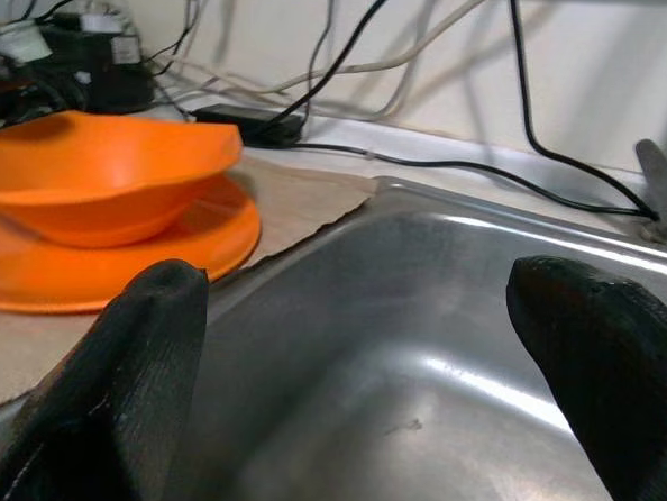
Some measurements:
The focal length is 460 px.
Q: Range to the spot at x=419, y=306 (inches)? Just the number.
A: 16.7
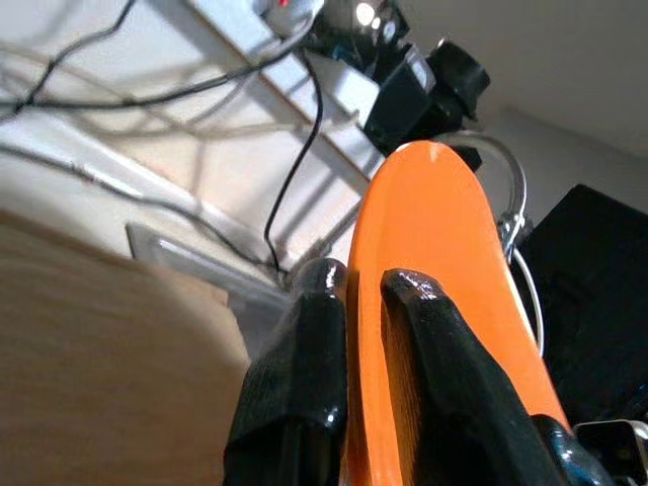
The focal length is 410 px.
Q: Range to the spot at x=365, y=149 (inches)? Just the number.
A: 22.0
